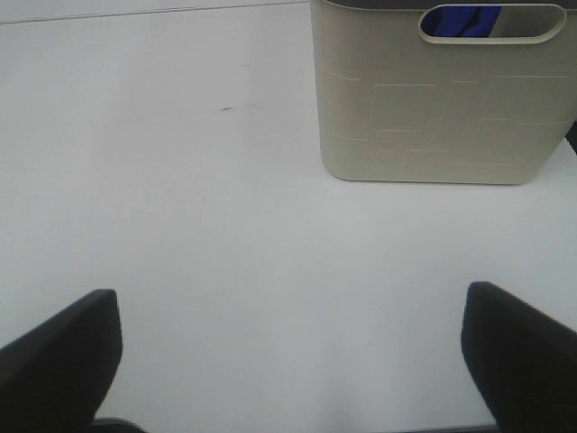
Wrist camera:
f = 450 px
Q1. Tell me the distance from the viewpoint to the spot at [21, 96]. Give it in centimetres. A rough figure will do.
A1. It's about 57cm away.

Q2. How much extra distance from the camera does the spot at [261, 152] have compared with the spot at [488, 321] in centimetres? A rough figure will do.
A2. Roughly 39cm farther from the camera.

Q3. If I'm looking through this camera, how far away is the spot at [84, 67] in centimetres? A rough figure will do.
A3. 61cm or so.

